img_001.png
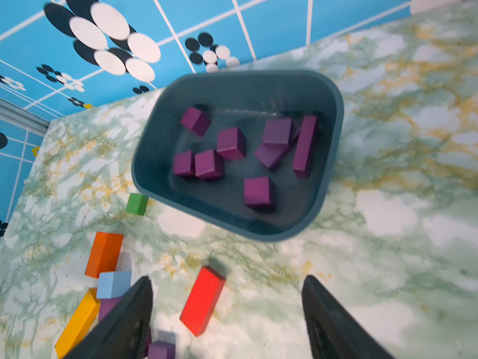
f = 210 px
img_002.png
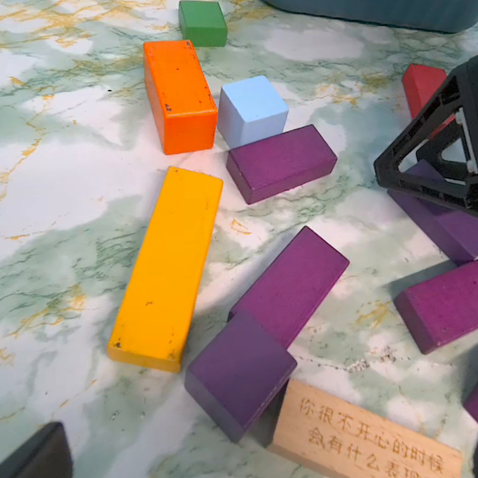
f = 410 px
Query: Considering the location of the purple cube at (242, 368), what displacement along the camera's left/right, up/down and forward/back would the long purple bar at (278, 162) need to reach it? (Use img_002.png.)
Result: left: 0.7 inches, down: 3.2 inches and back: 3.1 inches
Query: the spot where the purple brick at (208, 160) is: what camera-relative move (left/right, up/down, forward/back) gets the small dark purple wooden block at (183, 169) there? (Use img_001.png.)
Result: right: 1.4 inches, up: 0.4 inches and back: 0.6 inches
